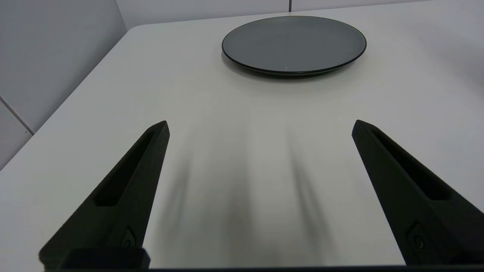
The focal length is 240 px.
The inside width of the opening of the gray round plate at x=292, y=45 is 20.2 centimeters.
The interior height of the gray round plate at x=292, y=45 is 1.6 centimeters.
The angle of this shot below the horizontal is 42°.
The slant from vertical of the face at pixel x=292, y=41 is 88°.
